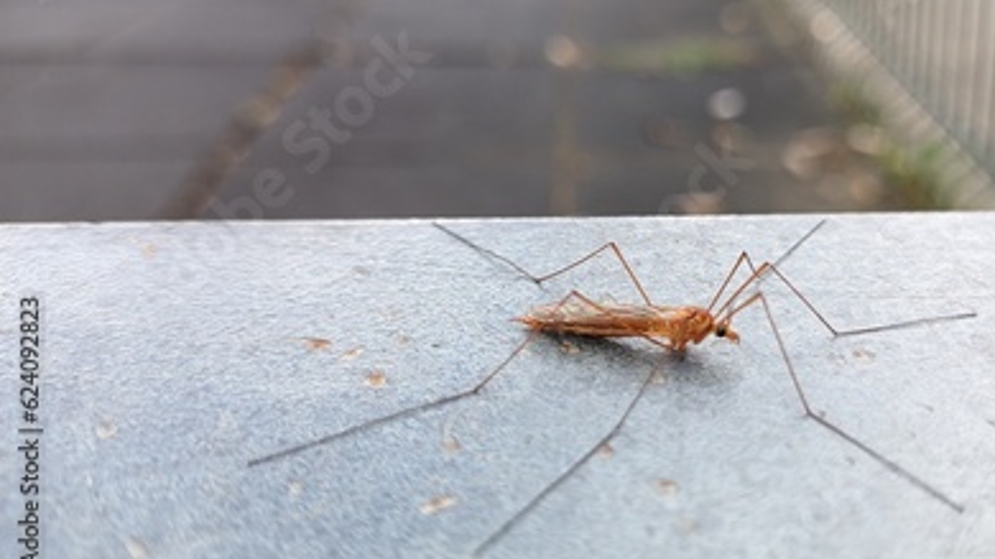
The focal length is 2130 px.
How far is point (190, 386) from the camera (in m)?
0.16
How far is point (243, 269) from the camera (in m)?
0.18
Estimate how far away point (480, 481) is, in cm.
15.2
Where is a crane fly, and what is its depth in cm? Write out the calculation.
Location: (656, 333)
Opposite edges: (248, 465), (973, 312)
Size in pixels = √((973 − 248)² + (465 − 312)²) = 741 px
Actual size ≈ 6.2 cm
Depth = focal length × actual size / size in pixels = 2130 × 6.2 / 741 = 17.8 cm
